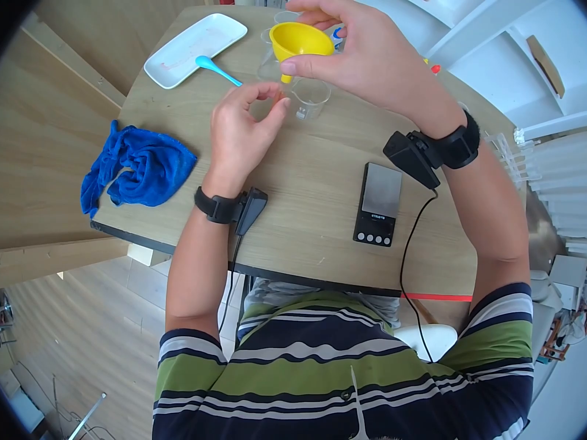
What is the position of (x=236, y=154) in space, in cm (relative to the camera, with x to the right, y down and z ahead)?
(-6.7, -7.6, 25.3)

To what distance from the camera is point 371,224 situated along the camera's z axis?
0.366m

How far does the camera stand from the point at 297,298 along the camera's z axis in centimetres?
45.3

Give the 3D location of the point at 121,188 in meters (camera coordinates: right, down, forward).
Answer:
(-0.294, -0.055, 0.299)

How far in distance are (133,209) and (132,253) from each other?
2.202 feet

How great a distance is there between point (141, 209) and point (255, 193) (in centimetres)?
22.3

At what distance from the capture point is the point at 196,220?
283 mm

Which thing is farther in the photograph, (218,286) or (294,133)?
(294,133)

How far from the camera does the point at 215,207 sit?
0.272 metres

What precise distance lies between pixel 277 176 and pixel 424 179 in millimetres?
235

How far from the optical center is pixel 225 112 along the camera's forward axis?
0.228 metres

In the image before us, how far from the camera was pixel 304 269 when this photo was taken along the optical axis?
14.62 inches

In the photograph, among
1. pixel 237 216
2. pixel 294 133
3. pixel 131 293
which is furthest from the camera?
pixel 131 293

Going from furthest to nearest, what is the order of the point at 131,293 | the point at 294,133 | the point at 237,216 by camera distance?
the point at 131,293 > the point at 294,133 > the point at 237,216

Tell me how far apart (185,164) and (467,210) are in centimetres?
41.6

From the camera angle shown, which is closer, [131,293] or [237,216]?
[237,216]

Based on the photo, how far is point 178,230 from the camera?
347 mm

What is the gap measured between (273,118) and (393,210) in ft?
0.820

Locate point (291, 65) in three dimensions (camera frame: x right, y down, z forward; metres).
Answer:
(-0.004, -0.133, 0.161)

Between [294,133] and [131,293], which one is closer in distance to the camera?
[294,133]

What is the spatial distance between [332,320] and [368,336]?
7.1 centimetres

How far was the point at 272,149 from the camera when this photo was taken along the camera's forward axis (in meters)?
0.369

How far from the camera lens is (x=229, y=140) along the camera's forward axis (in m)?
0.243
